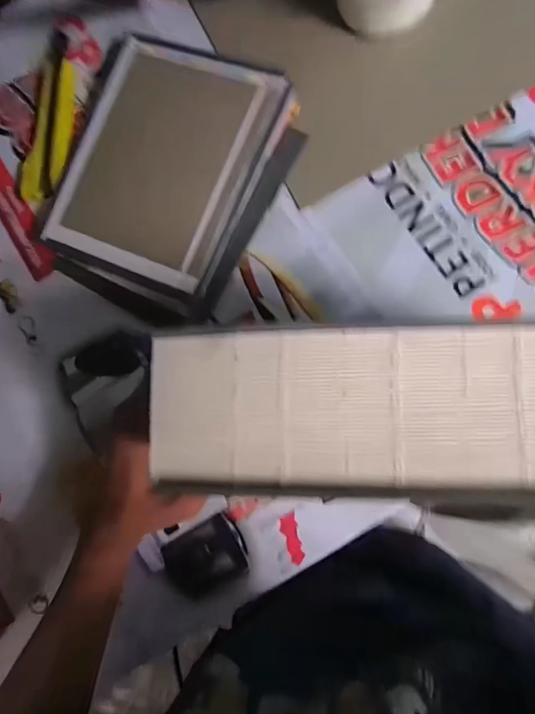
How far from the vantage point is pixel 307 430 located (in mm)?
197

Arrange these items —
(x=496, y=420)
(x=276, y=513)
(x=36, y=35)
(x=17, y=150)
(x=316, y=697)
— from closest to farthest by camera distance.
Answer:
(x=496, y=420), (x=316, y=697), (x=276, y=513), (x=17, y=150), (x=36, y=35)

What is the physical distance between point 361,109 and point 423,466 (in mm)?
379

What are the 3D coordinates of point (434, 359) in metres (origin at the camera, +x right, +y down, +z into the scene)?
(0.075, 0.001, 0.192)

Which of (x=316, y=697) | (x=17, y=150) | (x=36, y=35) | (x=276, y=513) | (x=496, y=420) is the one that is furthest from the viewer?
(x=36, y=35)

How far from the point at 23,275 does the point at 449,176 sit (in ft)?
1.29

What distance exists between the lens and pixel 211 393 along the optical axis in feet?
0.67

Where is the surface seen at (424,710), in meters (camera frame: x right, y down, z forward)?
(0.093, 0.210, 0.249)

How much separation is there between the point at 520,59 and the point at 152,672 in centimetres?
60.4

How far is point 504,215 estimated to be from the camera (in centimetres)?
35.2

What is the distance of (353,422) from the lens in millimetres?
195

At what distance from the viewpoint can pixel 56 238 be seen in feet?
1.24

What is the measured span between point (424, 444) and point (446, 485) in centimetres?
2.0

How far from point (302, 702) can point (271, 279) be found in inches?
11.74

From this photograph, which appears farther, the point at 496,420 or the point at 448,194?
the point at 448,194

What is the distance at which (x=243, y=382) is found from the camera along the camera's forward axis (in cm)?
20.3

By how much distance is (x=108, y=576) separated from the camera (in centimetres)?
29.2

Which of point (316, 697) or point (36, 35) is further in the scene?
point (36, 35)

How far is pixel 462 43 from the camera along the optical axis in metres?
0.39

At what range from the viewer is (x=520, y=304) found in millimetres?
342

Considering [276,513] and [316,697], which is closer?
[316,697]

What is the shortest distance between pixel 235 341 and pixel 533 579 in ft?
1.49

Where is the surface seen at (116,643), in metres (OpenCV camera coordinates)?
(-0.124, 0.235, 0.338)
